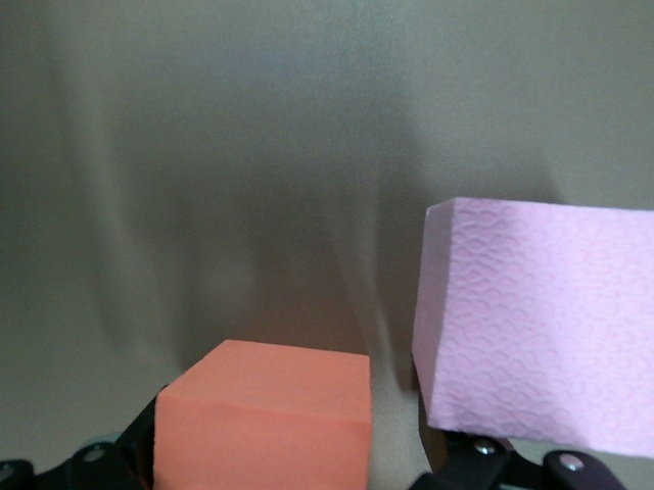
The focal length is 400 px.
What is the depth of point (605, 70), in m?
0.147
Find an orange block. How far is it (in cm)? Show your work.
Position in the image: (262, 415)
Edge pixels: (155, 414), (370, 414)
Apparent span = 370 - 155 = 215 px
Physical span: about 5.7 cm
Distance from the camera = focal length * physical span / apparent span = 400 * 5.7 / 215 = 10.6 cm
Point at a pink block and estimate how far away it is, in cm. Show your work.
Position in the image: (534, 327)
Edge pixels: (530, 438), (547, 204)
Apparent span = sqrt((547 - 530)^2 + (438 - 204)^2) = 235 px
Physical span: about 5.7 cm
Distance from the camera = focal length * physical span / apparent span = 400 * 5.7 / 235 = 9.7 cm
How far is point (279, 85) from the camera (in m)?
0.159
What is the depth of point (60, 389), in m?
0.172
